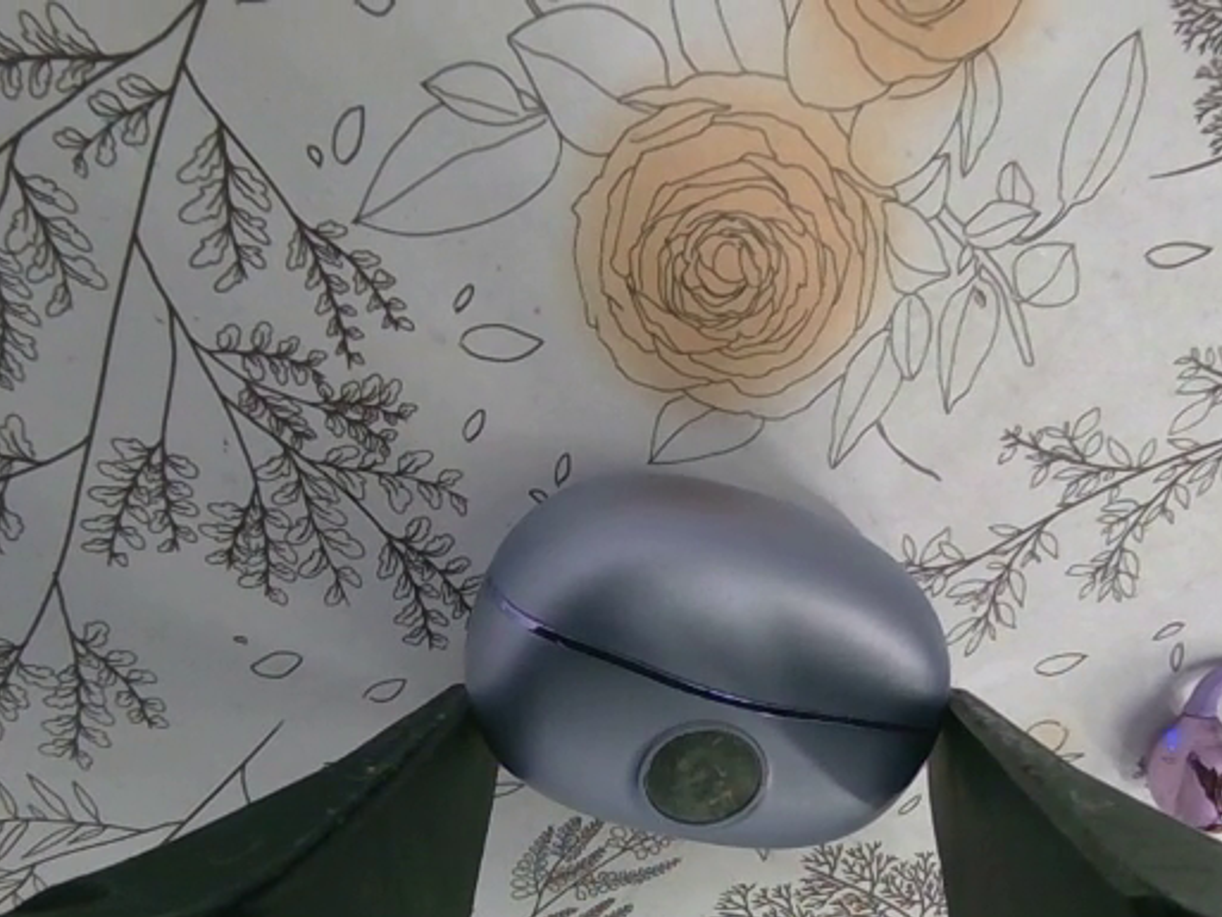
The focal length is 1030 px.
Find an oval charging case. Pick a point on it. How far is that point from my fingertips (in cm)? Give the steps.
Where the fingertips would meet: at (709, 712), depth ≈ 14.9 cm
Oval charging case: at (708, 660), depth ≈ 12.1 cm
Ahead = object depth − fingertip depth = 12.1 − 14.9 = -2.8 cm
Right of the fingertips ≈ 0.0 cm
Down from the fingertips ≈ -0.9 cm
Straight-line distance = √(ahead² + right² + down²) = √((-2.8)² + 0.0² + (-0.9)²) = 2.9 cm
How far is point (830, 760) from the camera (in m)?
0.129
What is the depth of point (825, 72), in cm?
12.0
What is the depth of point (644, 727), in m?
0.123
